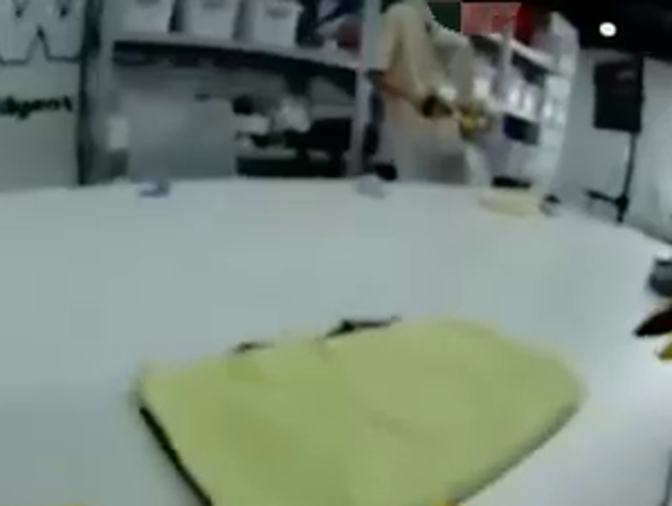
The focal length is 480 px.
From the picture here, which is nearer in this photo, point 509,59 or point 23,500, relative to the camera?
point 23,500

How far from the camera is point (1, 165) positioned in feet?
7.06

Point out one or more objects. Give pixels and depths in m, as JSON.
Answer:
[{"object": "white table", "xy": [91, 284], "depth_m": 0.514}, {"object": "pale yellow garment", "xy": [360, 441], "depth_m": 0.328}]

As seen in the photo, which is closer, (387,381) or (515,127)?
(387,381)

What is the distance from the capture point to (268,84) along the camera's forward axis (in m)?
3.09

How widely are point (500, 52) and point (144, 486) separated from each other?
160.79 inches

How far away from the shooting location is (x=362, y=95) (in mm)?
2780

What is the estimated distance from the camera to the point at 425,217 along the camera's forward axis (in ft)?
3.85

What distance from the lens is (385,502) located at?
0.895 feet

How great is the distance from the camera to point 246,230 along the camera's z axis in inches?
32.11

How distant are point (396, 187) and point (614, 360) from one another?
1.09 metres

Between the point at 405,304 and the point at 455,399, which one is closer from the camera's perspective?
the point at 455,399

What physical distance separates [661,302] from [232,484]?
0.99 metres

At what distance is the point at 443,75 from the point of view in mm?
1823

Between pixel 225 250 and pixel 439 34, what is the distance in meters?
1.53

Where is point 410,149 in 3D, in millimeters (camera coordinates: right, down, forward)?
(292, -399, 1812)

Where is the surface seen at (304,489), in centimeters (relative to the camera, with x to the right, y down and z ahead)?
(-1.6, 14.6, 27.1)

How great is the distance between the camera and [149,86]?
2.57m
